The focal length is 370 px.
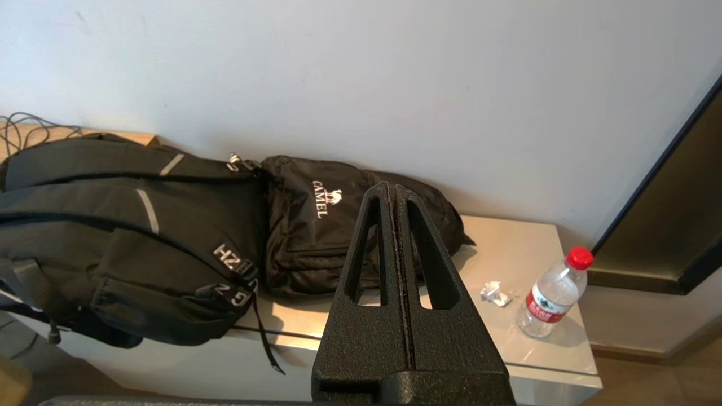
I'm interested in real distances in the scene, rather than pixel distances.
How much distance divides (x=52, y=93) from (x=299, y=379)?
2.531ft

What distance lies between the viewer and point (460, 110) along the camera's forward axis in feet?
2.150

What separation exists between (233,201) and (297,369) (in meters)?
0.337

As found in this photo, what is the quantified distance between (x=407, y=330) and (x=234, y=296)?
1.596 feet

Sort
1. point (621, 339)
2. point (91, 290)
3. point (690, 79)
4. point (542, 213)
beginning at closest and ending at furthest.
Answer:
point (91, 290), point (690, 79), point (542, 213), point (621, 339)

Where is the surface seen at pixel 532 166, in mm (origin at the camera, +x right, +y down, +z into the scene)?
(338, -84, 720)

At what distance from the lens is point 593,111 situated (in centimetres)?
62.4

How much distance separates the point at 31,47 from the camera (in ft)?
2.220

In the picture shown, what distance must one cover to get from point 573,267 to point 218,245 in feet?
1.673

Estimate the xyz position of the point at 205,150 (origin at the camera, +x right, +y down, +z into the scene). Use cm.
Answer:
(-34.3, -12.7, 80.2)

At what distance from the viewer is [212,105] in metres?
0.716

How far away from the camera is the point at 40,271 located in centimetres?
47.0

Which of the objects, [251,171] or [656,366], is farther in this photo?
[656,366]

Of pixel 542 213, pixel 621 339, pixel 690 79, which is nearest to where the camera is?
pixel 690 79

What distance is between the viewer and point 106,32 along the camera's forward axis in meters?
0.636

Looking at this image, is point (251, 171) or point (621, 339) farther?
point (621, 339)

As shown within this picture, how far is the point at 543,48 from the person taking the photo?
56.3 centimetres

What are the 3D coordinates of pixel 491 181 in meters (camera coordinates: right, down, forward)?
(0.268, -0.057, 0.758)

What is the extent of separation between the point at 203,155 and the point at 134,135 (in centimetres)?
14.7

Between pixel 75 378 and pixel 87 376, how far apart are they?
0.042 metres

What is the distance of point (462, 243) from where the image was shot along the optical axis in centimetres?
73.0

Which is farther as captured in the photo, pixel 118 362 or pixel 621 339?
pixel 621 339

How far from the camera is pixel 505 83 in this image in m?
0.610
